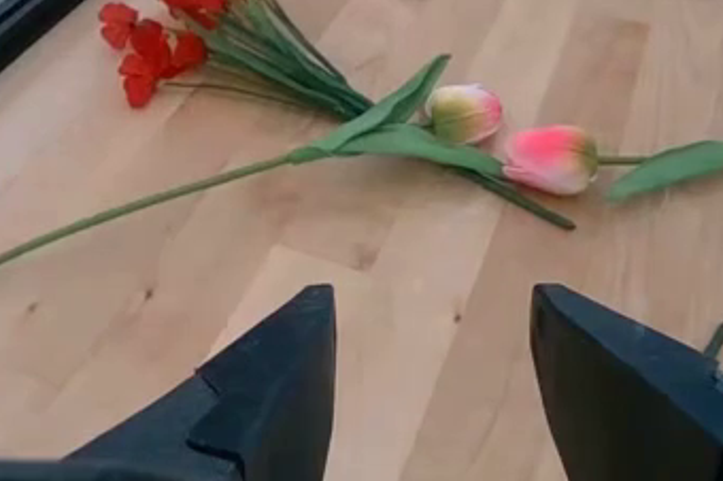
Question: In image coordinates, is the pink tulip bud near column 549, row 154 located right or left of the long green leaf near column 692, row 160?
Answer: left

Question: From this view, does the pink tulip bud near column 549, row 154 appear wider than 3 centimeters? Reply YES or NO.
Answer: YES

